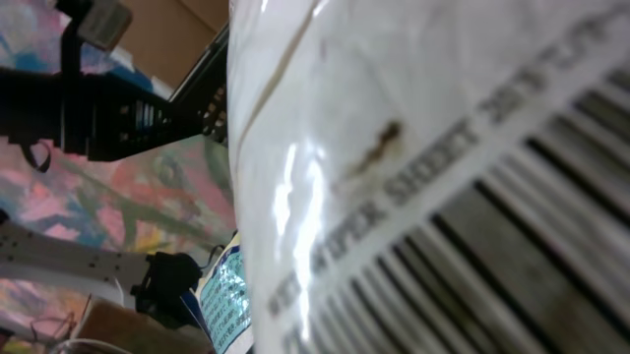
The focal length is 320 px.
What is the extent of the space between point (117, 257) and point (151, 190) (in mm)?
671

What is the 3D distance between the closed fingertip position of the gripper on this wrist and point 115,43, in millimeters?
293

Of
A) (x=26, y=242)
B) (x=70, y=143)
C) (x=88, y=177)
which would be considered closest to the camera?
(x=70, y=143)

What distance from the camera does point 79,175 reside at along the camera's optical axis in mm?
1023

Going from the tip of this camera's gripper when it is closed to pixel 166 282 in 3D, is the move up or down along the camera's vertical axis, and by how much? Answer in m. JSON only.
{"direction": "down", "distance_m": 0.119}

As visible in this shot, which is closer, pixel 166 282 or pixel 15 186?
pixel 166 282

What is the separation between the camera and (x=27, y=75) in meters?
0.245

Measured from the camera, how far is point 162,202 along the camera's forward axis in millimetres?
1083

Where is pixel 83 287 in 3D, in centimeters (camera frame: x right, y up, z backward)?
(-29.9, -14.7, -41.3)

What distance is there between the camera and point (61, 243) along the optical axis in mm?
424

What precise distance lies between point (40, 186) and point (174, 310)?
0.923 m

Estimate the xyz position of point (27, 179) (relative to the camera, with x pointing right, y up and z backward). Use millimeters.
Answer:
(-920, -13, -1020)

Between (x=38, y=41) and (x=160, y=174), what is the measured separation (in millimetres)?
451

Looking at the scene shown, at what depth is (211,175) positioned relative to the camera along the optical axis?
1.052m

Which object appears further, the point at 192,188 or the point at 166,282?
the point at 192,188

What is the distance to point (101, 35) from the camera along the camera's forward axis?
262mm

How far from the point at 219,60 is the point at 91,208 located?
0.979m

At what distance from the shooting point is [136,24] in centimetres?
74.4

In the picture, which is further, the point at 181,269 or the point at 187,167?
the point at 187,167

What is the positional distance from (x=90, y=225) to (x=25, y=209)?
20.0 centimetres

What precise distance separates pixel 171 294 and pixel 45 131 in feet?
0.933

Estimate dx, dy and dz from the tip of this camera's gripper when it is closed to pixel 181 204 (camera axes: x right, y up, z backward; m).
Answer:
(-0.446, -0.063, -0.995)

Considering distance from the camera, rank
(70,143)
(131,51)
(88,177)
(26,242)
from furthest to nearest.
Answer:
1. (88,177)
2. (131,51)
3. (26,242)
4. (70,143)

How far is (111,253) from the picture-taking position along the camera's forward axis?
17.55 inches

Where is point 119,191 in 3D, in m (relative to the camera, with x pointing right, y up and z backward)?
(-0.640, -0.053, -1.054)

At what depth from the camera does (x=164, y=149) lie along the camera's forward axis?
99.6 cm
